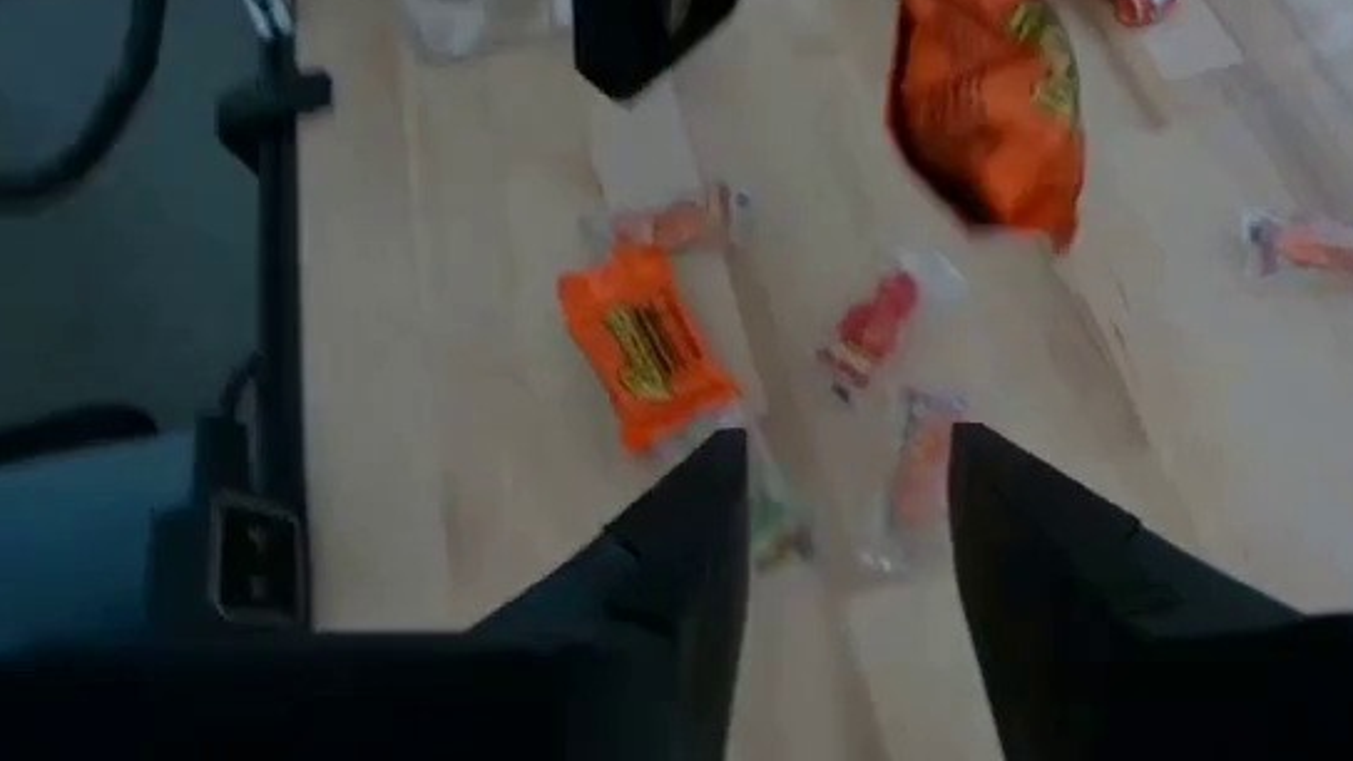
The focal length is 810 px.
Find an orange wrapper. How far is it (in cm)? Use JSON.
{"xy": [981, 115], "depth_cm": 14.8}
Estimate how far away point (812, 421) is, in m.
0.332
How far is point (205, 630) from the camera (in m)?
0.265
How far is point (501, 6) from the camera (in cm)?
45.4
